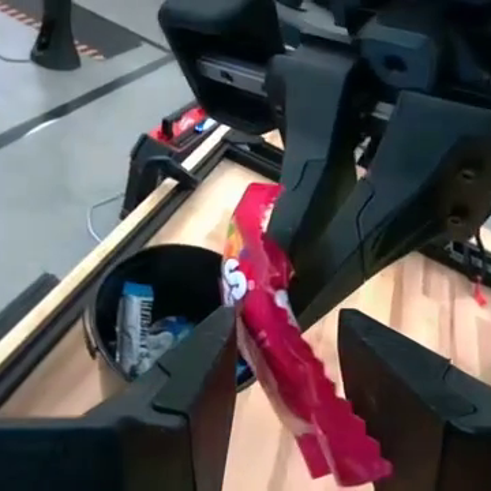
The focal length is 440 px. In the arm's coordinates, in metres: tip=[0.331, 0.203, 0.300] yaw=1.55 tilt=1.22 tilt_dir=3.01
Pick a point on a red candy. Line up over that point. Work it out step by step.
Red candy: at (341, 452)
Where the gripper would land: (290, 326)
Error right in the image ≈ 0.006 m
Error up in the image ≈ -0.033 m
Image right, in the arm's axes = (cos(yaw), sin(yaw)) = (cos(1.55), sin(1.55)) = (0.021, 1.000)
Image up, in the arm's axes = (-sin(yaw), cos(yaw)) = (-1.000, 0.021)
Move = error right · image right + error up · image up = 0.006 · (0.021, 1.000) + (-0.033) · (-1.000, 0.021) = (0.033, 0.005) m
Target = tip + move = (0.331, 0.203) + (0.033, 0.005) = (0.364, 0.208) m
Length of the move = √(0.033² + 0.005²) = 0.033 m
Lined up to begin with (within 0.02 m)? 0.033 ≥ 0.02, so no
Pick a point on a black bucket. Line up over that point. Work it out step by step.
Black bucket: at (171, 266)
Where the gripper would land: (290, 326)
Error right in the image ≈ -0.025 m
Error up in the image ≈ 0.220 m
Image right, in the arm's axes = (cos(yaw), sin(yaw)) = (cos(1.55), sin(1.55)) = (0.021, 1.000)
Image up, in the arm's axes = (-sin(yaw), cos(yaw)) = (-1.000, 0.021)
Move = error right · image right + error up · image up = -0.025 · (0.021, 1.000) + 0.220 · (-1.000, 0.021) = (-0.221, -0.020) m
Target = tip + move = (0.331, 0.203) + (-0.221, -0.020) = (0.110, 0.183) m
Length of the move = √((-0.221)² + (-0.020)²) = 0.222 m
Lined up to begin with (within 0.02 m)? 0.222 ≥ 0.02, so no
